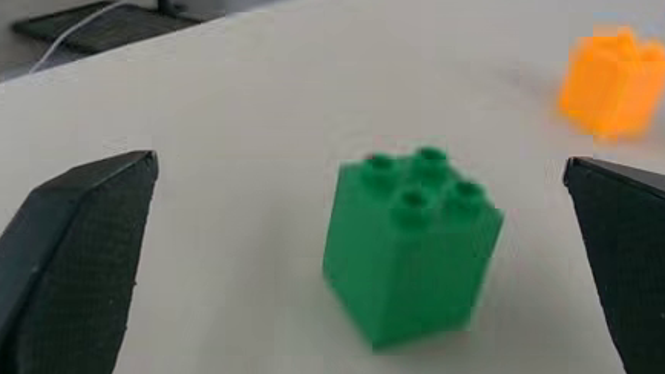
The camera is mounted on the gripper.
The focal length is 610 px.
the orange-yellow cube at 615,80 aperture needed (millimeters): 43
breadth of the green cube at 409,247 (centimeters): 4.1
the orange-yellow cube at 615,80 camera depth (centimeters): 25.4
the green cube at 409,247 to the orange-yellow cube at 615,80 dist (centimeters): 16.6
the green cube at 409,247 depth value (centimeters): 13.4
